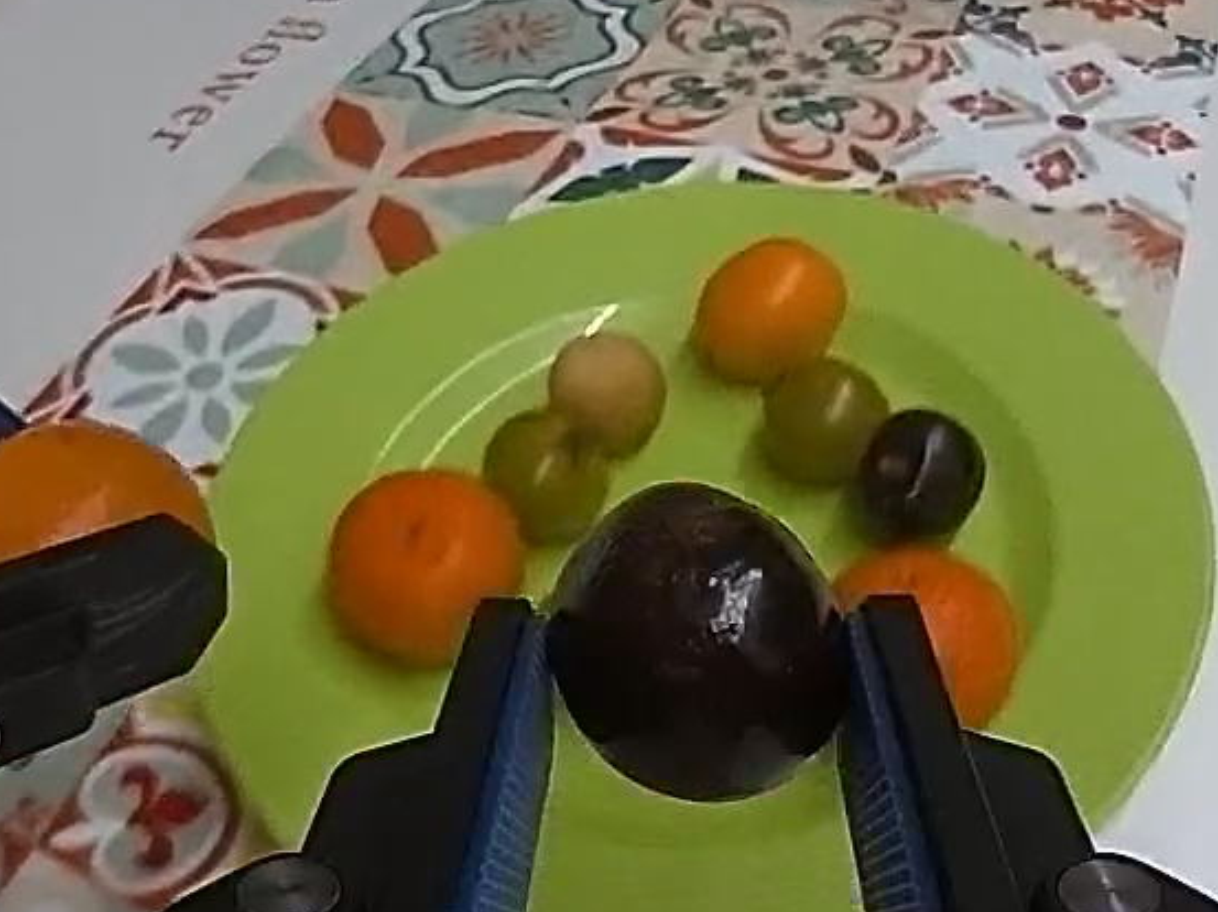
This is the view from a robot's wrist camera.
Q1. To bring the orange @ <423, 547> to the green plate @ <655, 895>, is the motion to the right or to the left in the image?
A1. right

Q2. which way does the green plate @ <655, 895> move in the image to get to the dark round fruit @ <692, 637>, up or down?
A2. up

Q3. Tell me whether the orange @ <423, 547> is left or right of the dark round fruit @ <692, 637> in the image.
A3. left

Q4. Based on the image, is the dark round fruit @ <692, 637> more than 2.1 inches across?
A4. no

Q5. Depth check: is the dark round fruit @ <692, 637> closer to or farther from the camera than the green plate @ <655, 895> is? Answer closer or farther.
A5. closer

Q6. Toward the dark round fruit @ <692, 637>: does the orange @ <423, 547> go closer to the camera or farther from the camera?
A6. closer

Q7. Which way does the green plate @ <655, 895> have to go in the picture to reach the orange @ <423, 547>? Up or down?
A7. up

